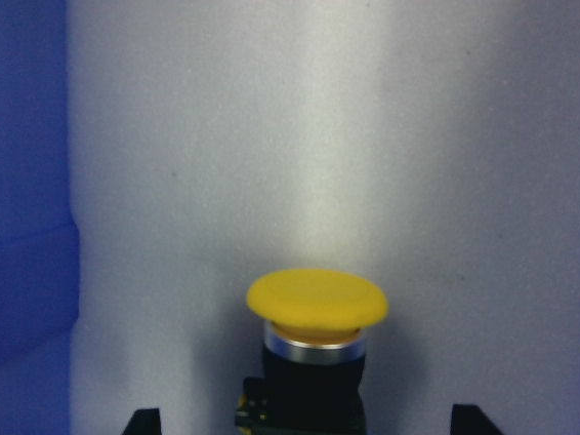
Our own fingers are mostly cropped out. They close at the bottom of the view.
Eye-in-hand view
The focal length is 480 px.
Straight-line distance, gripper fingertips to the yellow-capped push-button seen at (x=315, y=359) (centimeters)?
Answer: Around 4.3 centimeters.
